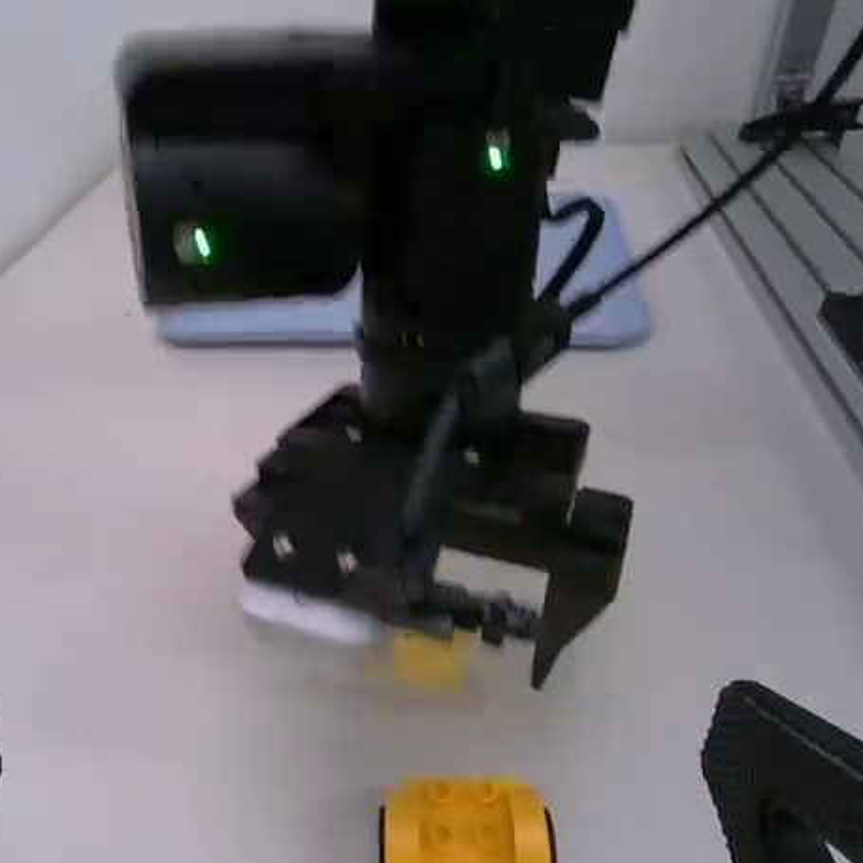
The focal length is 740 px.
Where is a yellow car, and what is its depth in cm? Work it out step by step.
Position in the image: (468, 843)
Endpoints: (381, 839), (553, 839)
Apparent span = 553 - 381 = 172 px
True span ≈ 5.7 cm
Distance from the camera = focal length * true span / apparent span = 740 * 5.7 / 172 = 24.5 cm
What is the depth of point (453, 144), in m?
0.197
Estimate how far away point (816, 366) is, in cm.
47.1
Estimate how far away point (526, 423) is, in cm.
26.7
